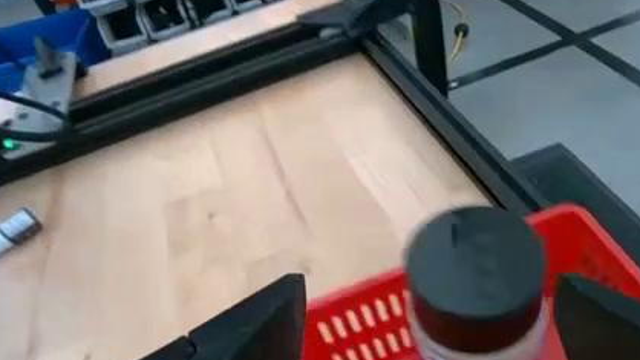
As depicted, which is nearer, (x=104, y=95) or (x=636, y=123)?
(x=104, y=95)

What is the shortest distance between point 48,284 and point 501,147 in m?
1.414

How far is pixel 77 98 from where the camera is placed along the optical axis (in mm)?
517

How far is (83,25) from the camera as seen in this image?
77.79 inches

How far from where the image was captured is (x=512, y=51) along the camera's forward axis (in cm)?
190.8

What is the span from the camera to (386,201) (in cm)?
33.1

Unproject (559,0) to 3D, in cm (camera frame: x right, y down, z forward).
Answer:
(105.1, -78.6, 209.7)

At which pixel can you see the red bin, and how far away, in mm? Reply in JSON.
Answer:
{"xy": [365, 319], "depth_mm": 224}

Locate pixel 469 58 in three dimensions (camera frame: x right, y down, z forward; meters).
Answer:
(0.597, -0.479, 1.940)

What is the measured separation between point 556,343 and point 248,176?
24.7 cm

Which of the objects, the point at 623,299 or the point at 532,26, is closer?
the point at 623,299

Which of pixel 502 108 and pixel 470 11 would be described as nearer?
pixel 502 108

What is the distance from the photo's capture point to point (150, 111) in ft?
1.528

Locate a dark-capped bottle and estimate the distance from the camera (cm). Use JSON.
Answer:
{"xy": [478, 324], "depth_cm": 13.3}

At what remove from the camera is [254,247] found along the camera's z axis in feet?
1.089

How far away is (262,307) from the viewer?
87 mm

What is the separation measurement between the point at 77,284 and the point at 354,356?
0.213m

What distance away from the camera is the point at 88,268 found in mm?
359

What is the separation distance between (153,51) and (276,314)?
1.841 ft
